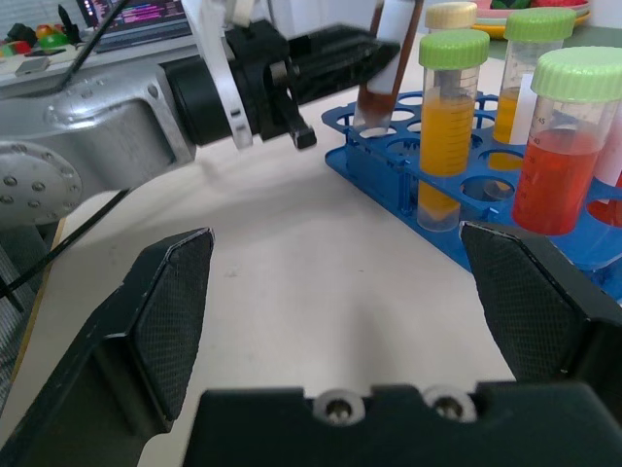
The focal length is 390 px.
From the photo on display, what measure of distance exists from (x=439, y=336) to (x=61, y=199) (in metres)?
0.208

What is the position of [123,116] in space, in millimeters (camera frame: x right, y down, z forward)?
(-92, -59, 190)

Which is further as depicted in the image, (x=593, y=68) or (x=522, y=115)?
(x=522, y=115)

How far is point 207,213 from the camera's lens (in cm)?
29.8

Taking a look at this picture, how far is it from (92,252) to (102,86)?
0.132m

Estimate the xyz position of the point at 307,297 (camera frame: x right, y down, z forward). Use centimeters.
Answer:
(0.0, 3.6, 21.5)

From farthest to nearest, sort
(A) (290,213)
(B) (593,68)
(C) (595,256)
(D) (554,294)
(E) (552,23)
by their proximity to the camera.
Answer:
1. (A) (290,213)
2. (E) (552,23)
3. (C) (595,256)
4. (B) (593,68)
5. (D) (554,294)

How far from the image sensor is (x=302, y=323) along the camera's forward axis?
201 mm

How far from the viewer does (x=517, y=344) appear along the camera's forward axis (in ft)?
0.251

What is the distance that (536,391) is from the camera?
0.155ft

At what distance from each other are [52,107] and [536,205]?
23.9 cm

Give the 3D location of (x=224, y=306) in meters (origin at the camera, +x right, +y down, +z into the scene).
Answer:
(-0.046, 0.041, 0.216)

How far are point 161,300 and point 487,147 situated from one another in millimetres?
236

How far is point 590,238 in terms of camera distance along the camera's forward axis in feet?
0.560

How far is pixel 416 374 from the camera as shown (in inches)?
6.63

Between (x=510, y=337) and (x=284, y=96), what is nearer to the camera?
(x=510, y=337)

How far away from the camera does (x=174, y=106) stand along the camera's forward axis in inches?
8.06

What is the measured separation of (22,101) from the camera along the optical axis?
0.201 m

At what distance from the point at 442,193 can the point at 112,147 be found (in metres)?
0.178

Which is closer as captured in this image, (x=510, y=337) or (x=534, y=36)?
(x=510, y=337)

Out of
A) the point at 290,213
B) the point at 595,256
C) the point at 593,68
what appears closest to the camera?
the point at 593,68

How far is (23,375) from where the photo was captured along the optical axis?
19.8cm

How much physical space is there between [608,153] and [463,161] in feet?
0.224
